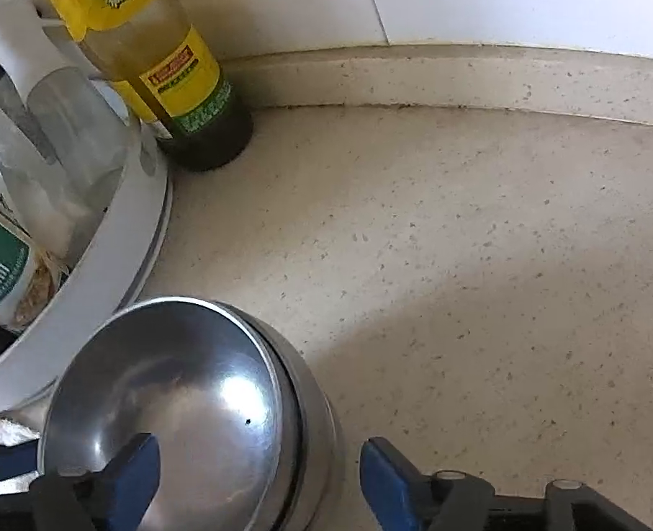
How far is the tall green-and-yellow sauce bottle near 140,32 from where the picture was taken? Looks like 29.1 centimeters.
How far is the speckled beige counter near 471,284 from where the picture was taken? Looks like 28.3 centimeters.
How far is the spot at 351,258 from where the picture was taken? Looks like 31.6 centimeters.
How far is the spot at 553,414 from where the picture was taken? Looks like 23.2 centimeters.
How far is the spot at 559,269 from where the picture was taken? Looks like 27.0 centimeters.
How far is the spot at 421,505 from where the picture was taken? Looks like 9.3 centimeters.
